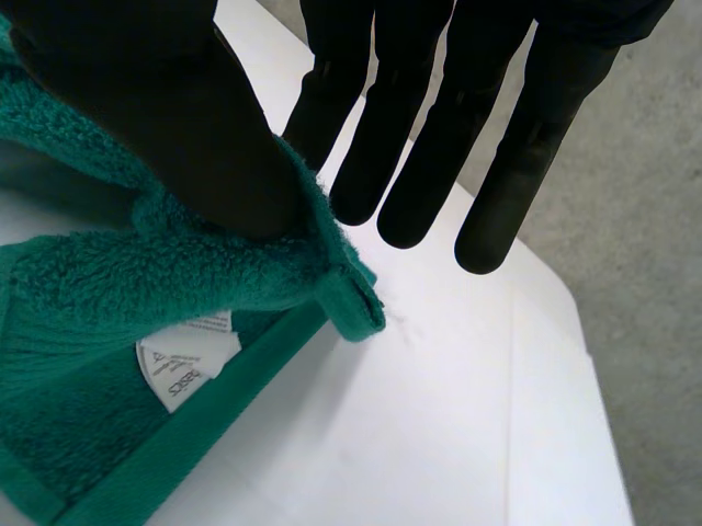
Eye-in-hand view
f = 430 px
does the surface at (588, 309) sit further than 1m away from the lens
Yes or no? No.
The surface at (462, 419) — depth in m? That's 0.273m.
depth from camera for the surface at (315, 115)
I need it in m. 0.134m, roughly.
